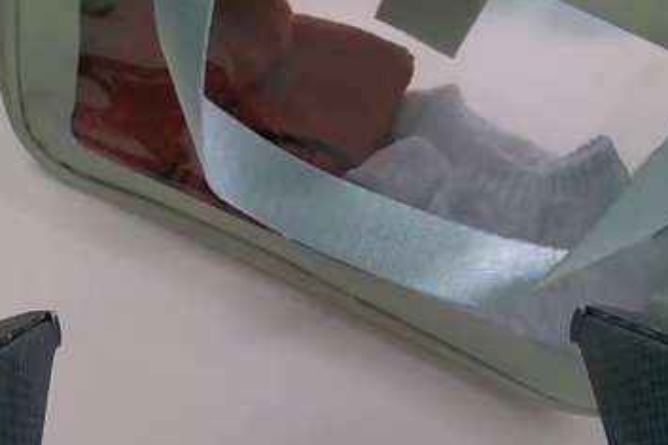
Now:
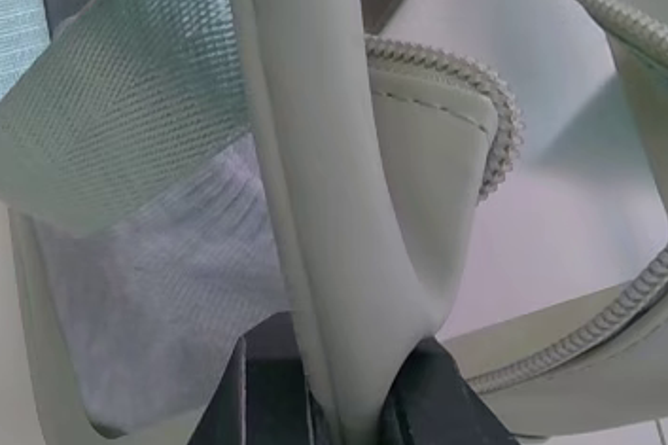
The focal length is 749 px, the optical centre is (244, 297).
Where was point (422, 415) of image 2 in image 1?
on the gripper
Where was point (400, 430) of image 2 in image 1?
on the gripper
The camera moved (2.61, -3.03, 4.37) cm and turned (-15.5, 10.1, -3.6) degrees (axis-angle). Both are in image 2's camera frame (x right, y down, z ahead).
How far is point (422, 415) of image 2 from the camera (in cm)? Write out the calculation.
Match in image 1: it moves with the camera, so can't triangulate
Estimated depth ≈ 6.6 cm
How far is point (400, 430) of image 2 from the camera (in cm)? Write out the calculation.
Match in image 1: it moves with the camera, so can't triangulate
Estimated depth ≈ 6.5 cm
